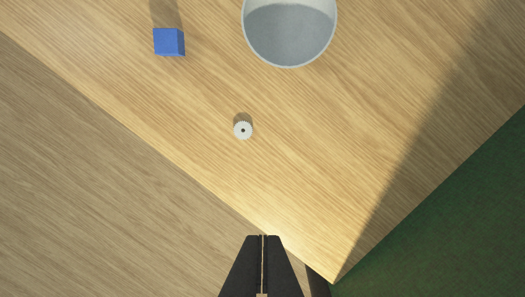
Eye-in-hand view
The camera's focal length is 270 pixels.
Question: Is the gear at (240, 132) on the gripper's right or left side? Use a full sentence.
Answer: In the photo, the gear at (240, 132) is found to the left of the gripper.

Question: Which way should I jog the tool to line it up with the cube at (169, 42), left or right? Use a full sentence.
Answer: Horizontally, the cube at (169, 42) is offset from the gripper to the left.

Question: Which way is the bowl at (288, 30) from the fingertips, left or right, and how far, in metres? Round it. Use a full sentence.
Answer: The sideways correction needed to align the end effector with the bowl at (288, 30) is 0.03 metres to the right.

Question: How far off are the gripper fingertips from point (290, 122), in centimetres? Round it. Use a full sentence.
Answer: From the end effector fingertips to point (290, 122) it is 29 centimetres.

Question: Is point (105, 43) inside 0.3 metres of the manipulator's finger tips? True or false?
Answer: False.

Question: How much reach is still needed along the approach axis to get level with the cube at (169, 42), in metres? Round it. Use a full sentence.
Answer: The forward distance from the fingertips along the gripper's pointing direction to the cube at (169, 42) is 0.26 metres.

